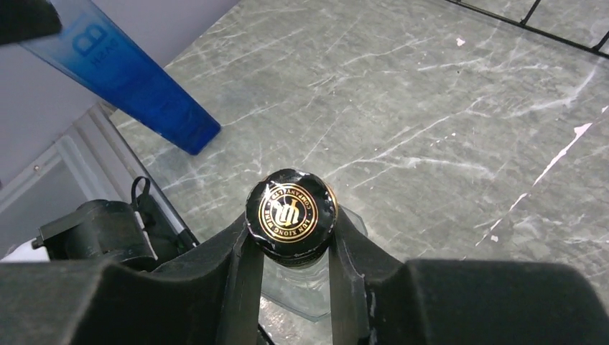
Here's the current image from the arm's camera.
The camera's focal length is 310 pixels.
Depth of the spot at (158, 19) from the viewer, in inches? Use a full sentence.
The distance from the camera to the spot at (158, 19) is 18.5 in.
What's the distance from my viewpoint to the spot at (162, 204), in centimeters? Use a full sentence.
Relative to the camera, the spot at (162, 204) sits at a depth of 42.5 cm.
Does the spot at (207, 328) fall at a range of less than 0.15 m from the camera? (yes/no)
yes
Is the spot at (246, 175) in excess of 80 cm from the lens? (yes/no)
no
